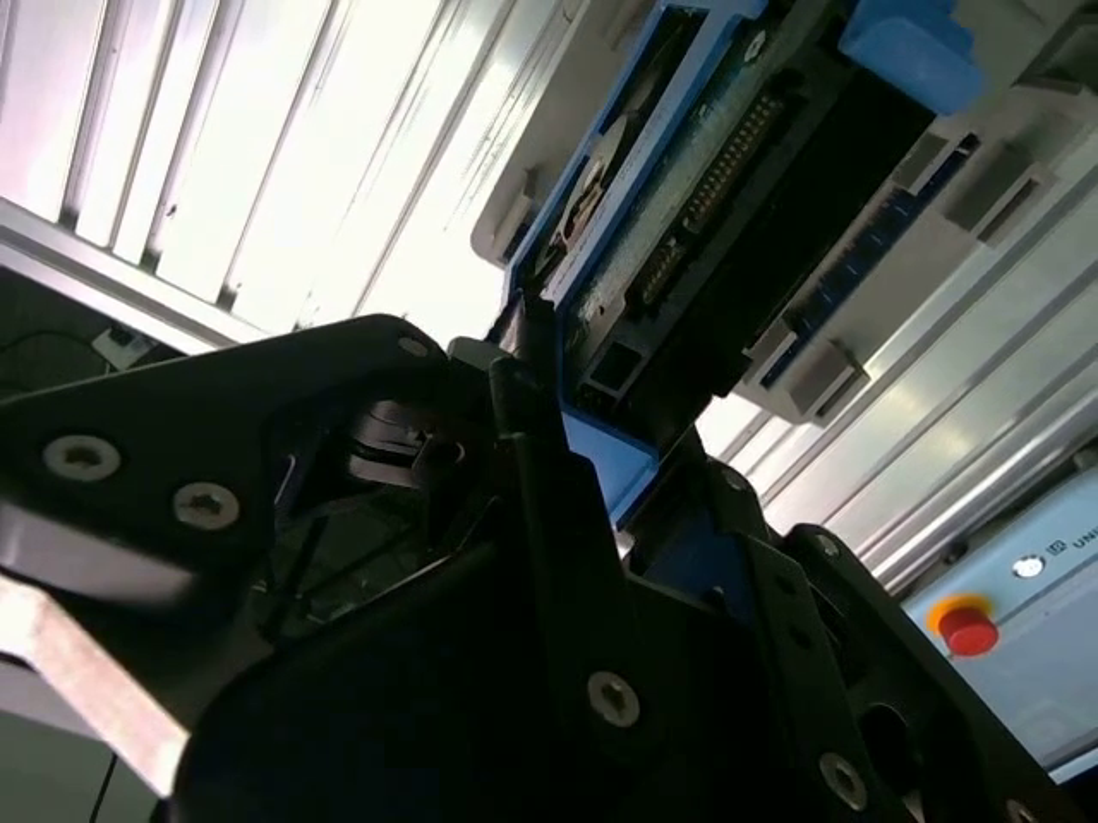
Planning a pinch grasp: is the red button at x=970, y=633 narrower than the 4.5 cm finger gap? yes
